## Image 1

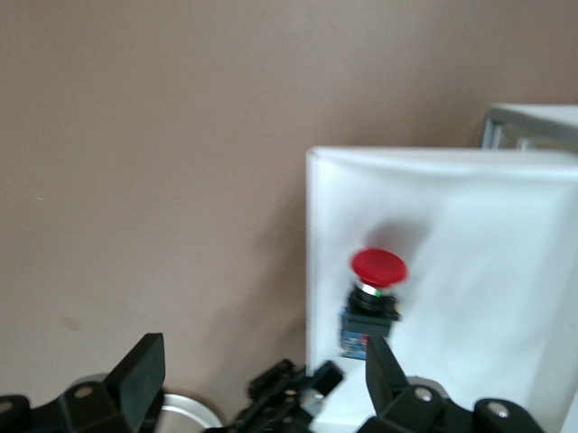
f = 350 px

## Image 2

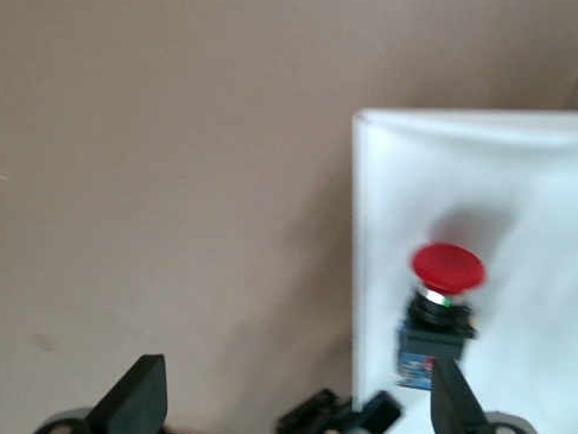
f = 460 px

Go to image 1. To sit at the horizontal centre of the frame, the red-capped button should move left.
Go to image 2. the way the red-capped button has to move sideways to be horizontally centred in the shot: left.
